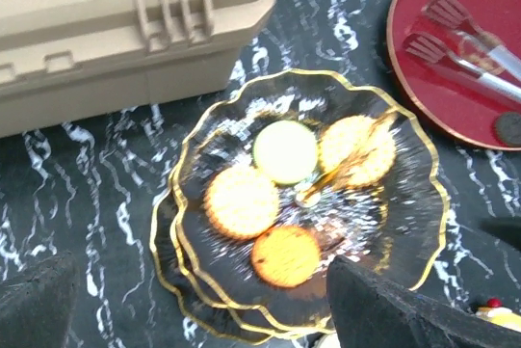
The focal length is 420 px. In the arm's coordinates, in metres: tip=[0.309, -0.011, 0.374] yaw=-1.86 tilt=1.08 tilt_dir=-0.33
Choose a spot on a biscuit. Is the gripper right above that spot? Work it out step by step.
Biscuit: at (287, 254)
Spot straight below the gripper: (179, 282)
Gap right in the image ≈ 0.063 m
Gap up in the image ≈ 0.012 m
Image right, in the arm's axes = (cos(yaw), sin(yaw)) = (cos(-1.86), sin(-1.86)) = (-0.285, -0.958)
Image up, in the arm's axes = (-sin(yaw), cos(yaw)) = (0.958, -0.285)
Move = gap right × image right + gap up × image up = 0.063 × (-0.285, -0.958) + 0.012 × (0.958, -0.285) = (-0.006, -0.064) m
Goal = tip + move = (0.309, -0.011) + (-0.006, -0.064) = (0.303, -0.075) m
Length of the move = √((-0.006)² + (-0.064)²) = 0.064 m
Lined up (within 0.02 m)? 0.064 ≥ 0.02, so no
